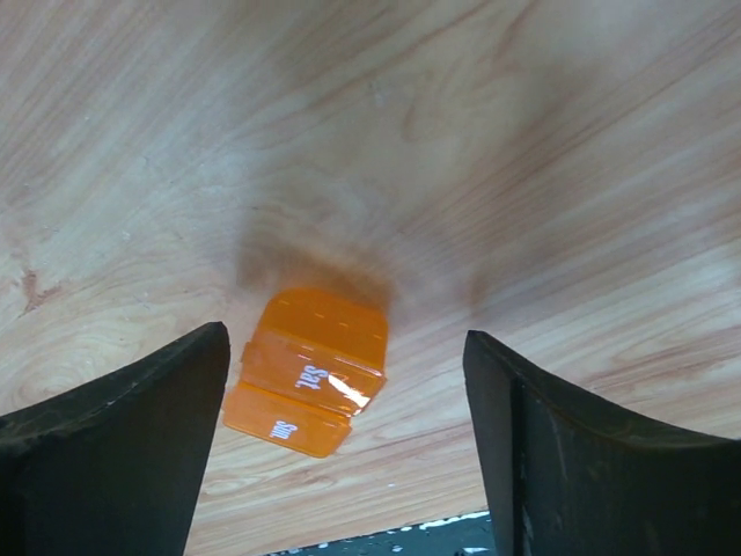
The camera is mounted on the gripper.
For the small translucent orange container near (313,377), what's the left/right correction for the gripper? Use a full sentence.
The left/right displacement of the small translucent orange container near (313,377) relative to the tool tip is 0.9 centimetres left.
